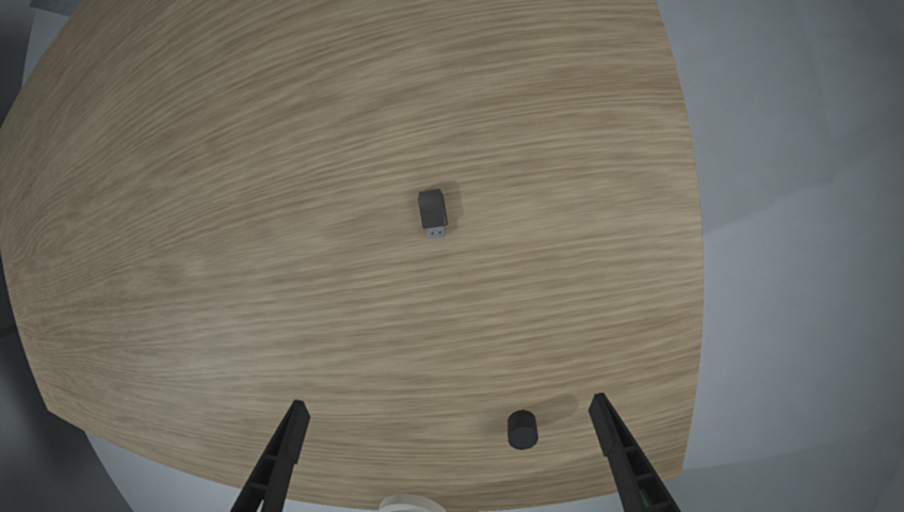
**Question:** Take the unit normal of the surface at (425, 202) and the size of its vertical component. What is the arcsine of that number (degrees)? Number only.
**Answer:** 89

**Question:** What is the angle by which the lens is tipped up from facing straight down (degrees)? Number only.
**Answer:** 12

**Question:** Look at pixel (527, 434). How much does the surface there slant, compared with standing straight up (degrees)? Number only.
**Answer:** 89

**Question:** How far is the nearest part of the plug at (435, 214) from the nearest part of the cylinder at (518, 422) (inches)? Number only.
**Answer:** 7.1

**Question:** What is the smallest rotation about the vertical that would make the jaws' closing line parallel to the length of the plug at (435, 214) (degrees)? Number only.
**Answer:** 82

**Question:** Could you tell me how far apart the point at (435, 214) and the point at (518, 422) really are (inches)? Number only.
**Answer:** 7.9

